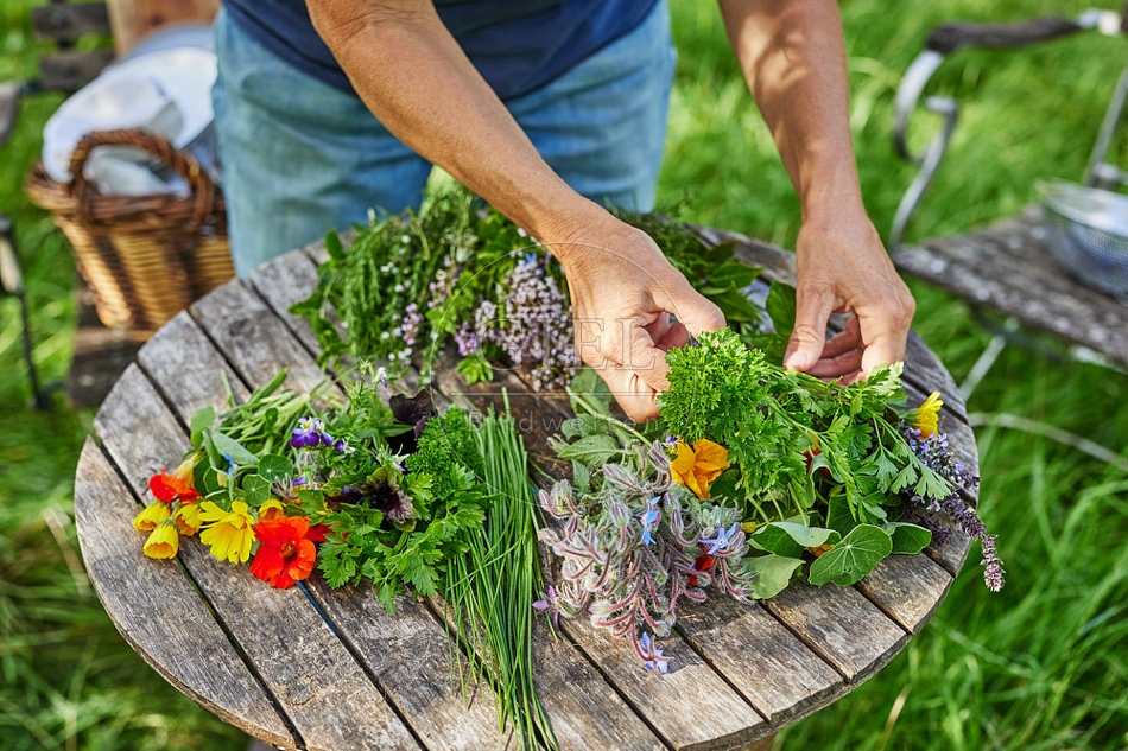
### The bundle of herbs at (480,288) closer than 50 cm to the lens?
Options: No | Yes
No

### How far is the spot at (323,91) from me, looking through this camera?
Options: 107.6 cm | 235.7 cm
107.6 cm

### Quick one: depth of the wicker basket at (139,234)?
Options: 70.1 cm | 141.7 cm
141.7 cm

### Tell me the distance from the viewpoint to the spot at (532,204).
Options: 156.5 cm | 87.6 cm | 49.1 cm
87.6 cm

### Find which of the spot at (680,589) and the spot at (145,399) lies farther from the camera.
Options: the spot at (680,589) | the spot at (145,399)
the spot at (145,399)

